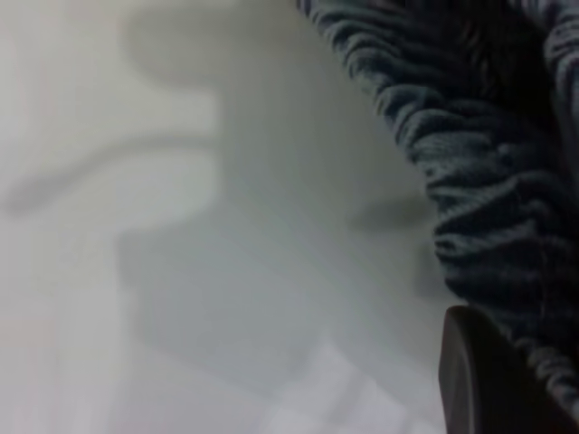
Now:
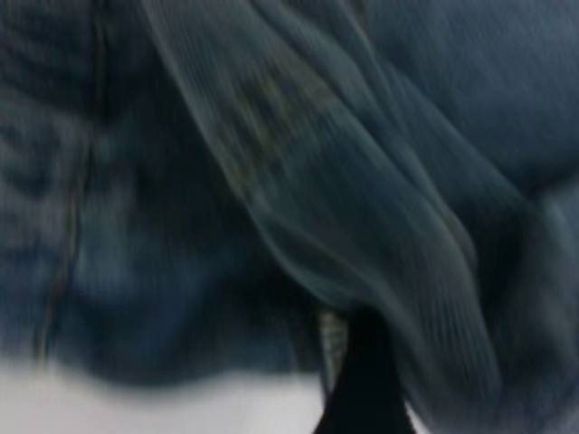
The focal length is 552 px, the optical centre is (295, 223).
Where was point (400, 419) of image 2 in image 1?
on the gripper
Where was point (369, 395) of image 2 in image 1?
on the gripper
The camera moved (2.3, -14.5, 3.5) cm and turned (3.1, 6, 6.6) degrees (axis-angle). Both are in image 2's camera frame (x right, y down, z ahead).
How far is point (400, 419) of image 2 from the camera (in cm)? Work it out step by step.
Match in image 1: it moves with the camera, so can't triangulate
Depth by eye ≈ 8.5 cm
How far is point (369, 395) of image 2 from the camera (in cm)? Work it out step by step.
Match in image 1: it moves with the camera, so can't triangulate
Depth by eye ≈ 9.2 cm
